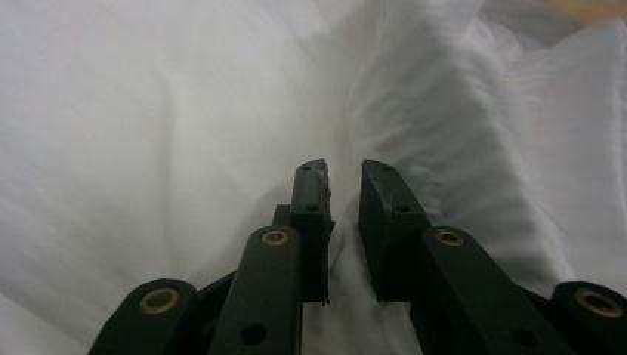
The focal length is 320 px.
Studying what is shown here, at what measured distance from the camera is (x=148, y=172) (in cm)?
13.7

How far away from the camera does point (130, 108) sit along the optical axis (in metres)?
0.15

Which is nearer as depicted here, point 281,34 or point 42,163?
point 42,163

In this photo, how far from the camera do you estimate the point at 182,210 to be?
0.443 feet

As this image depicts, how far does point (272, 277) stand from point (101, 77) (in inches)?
5.84

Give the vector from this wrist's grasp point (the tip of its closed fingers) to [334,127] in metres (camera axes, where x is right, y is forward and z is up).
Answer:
(0.002, 0.065, 0.029)

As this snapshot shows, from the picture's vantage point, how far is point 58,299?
11.0cm

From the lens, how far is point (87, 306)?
11.1 centimetres

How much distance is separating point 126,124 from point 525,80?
0.26m

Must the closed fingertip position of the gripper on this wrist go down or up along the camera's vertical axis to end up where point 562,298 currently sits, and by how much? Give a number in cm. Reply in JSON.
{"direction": "down", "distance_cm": 2.0}

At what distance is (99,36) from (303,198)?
15.5 cm

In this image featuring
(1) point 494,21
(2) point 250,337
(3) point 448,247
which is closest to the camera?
(2) point 250,337

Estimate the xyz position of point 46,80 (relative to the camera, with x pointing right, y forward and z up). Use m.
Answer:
(-0.123, 0.147, 0.045)

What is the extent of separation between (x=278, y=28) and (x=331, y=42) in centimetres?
3.3

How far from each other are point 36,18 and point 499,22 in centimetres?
30.6

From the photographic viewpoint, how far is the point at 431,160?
156 millimetres

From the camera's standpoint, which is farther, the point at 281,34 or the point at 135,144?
the point at 281,34

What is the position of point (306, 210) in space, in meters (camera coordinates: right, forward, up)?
(-0.002, 0.080, -0.008)

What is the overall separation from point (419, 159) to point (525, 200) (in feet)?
0.17

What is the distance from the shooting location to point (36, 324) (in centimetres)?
10.6

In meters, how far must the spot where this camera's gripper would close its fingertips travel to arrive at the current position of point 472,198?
0.06

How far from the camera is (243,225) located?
0.14 m

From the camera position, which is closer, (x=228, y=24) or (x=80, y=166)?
(x=80, y=166)

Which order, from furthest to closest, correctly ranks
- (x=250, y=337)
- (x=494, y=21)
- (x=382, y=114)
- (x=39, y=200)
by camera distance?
(x=494, y=21) → (x=382, y=114) → (x=39, y=200) → (x=250, y=337)

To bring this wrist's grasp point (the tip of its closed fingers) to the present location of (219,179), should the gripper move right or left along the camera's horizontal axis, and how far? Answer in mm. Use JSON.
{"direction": "left", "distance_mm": 52}

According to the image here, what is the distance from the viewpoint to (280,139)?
16.2 cm

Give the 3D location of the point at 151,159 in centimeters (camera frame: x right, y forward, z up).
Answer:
(-7.1, 14.0, 0.8)
